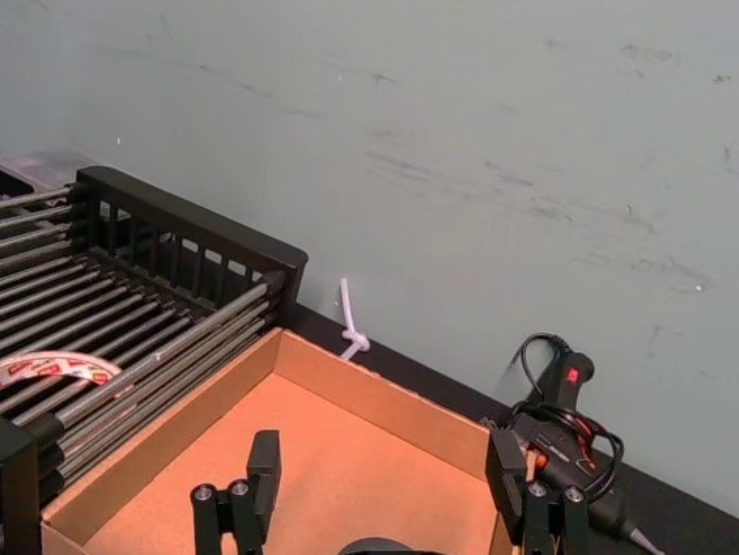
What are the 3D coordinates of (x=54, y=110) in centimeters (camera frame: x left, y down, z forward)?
(35.3, -18.7, 57.5)

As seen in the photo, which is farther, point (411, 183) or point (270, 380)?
point (411, 183)

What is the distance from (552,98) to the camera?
367 mm

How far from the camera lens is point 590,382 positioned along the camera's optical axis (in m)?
0.419

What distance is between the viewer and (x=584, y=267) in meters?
0.393

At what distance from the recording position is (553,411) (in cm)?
36.3

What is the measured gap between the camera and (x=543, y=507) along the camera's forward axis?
0.149 meters

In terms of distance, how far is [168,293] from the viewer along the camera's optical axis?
428 mm

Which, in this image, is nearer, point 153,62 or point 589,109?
point 589,109

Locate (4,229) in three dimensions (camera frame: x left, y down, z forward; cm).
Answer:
(26.7, -3.5, 37.3)

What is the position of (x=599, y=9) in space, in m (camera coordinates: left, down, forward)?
(-0.151, -0.175, 0.340)

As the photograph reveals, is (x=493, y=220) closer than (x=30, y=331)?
No

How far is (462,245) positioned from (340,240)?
0.113 metres

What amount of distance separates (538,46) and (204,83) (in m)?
0.297

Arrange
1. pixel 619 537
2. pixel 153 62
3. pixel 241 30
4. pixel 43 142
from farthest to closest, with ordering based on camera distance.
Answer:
1. pixel 43 142
2. pixel 153 62
3. pixel 241 30
4. pixel 619 537

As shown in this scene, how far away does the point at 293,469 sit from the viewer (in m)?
0.318

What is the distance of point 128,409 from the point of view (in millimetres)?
257

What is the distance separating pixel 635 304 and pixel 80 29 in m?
0.580

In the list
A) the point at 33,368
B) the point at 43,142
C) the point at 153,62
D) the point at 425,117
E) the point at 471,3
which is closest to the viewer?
the point at 33,368

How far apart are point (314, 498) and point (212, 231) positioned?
20.7 cm

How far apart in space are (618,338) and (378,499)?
0.736 ft

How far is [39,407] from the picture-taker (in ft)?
0.963

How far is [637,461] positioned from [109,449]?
0.396 meters
